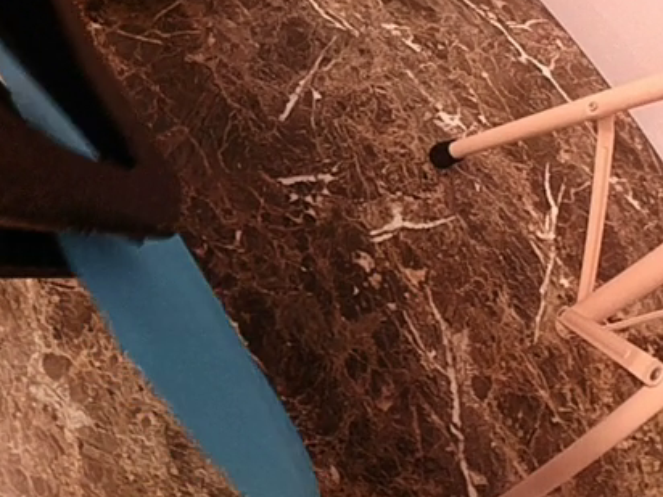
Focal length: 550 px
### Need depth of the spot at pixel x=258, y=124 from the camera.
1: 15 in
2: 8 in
1

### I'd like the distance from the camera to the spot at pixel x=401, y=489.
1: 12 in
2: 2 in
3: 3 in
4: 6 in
1

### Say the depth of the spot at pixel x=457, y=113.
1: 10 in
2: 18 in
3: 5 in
2

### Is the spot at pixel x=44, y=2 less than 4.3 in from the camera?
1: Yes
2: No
1

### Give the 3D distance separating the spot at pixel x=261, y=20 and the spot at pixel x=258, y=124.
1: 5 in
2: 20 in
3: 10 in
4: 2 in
1

